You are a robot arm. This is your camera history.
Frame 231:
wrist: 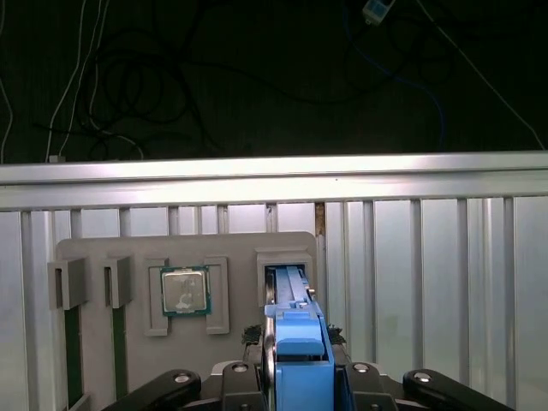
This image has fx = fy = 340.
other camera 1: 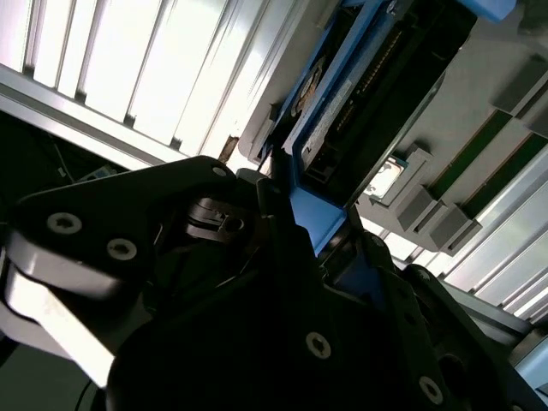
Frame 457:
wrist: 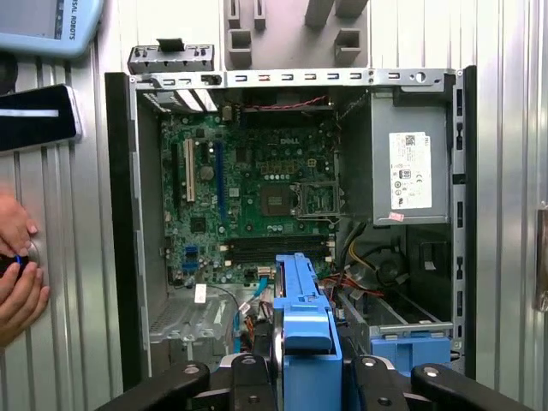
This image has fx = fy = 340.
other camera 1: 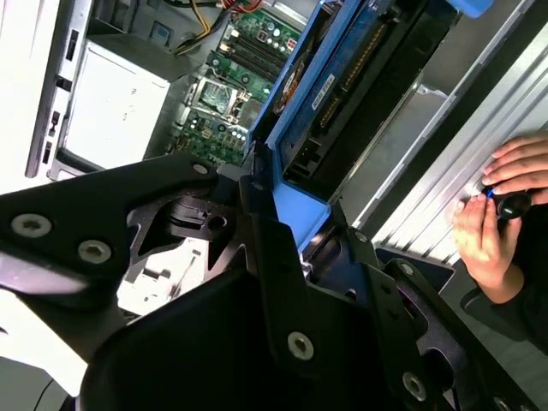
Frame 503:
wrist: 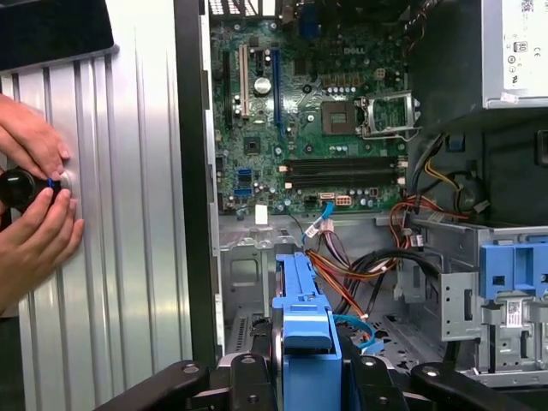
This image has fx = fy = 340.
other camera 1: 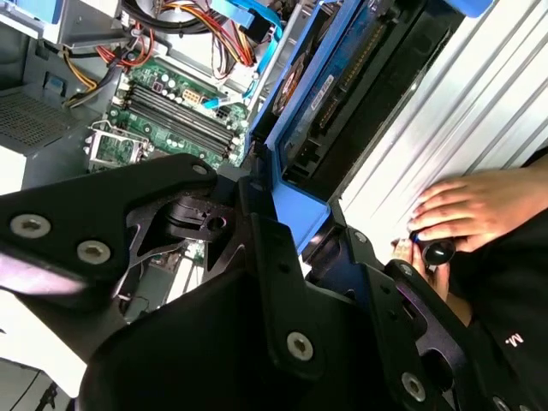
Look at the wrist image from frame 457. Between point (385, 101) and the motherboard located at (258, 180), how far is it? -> 8.1 inches
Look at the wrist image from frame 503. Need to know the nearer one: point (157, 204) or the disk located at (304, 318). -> the disk located at (304, 318)
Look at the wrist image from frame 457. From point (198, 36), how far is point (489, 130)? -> 17.9 inches
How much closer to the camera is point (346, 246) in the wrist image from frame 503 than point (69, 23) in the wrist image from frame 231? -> 25.5 inches
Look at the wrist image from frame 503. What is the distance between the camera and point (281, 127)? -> 16.8 inches
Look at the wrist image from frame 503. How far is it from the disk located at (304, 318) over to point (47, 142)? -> 16.5 inches
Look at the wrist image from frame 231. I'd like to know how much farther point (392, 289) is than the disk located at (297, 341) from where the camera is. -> 6.2 inches
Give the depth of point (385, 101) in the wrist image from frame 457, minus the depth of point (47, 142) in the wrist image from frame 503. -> -2.6 inches
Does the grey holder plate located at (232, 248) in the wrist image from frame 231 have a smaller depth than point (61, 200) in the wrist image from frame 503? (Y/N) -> Y
